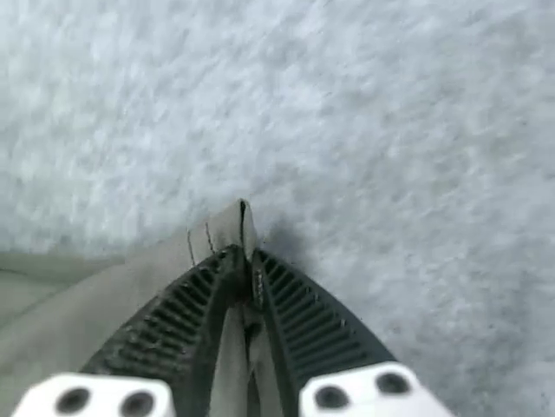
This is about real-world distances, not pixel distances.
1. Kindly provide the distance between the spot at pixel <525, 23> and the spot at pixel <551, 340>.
118 mm
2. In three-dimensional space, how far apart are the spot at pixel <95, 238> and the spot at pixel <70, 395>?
Estimated: 95 mm.
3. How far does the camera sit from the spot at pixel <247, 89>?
I'd estimate 154 mm.
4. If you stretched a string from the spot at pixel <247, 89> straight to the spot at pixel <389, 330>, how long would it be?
The distance is about 107 mm.
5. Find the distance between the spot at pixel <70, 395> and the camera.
74 mm.
